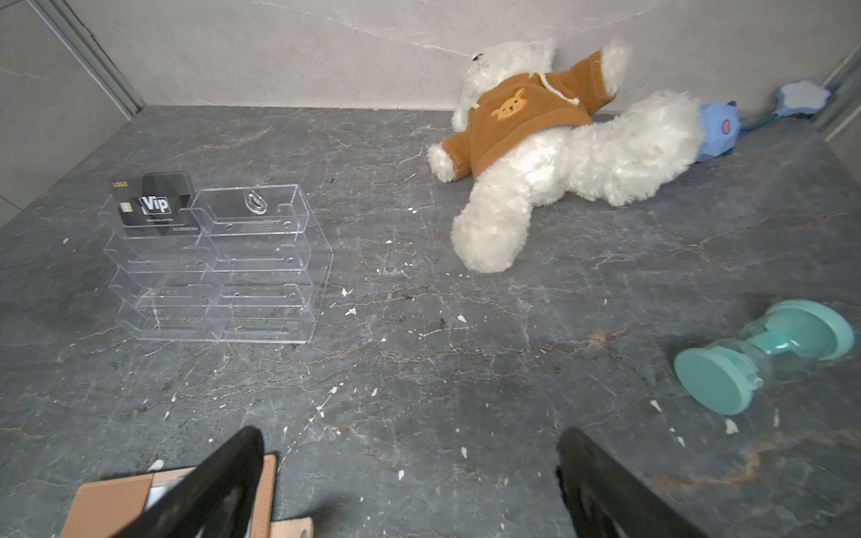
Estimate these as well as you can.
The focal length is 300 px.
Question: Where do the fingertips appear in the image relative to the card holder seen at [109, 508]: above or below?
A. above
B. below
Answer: A

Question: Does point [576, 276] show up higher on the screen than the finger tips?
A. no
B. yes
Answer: B

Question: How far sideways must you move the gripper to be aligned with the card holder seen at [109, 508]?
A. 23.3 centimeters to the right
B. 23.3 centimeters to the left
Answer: B

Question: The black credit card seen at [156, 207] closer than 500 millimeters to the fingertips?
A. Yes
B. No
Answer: A

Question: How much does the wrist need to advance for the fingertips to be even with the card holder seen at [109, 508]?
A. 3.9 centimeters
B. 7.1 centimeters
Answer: B

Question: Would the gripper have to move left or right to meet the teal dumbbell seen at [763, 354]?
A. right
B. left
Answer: A

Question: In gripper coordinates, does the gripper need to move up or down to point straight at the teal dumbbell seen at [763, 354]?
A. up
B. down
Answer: B

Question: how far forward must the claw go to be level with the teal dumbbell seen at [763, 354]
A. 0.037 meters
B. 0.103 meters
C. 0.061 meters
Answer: B

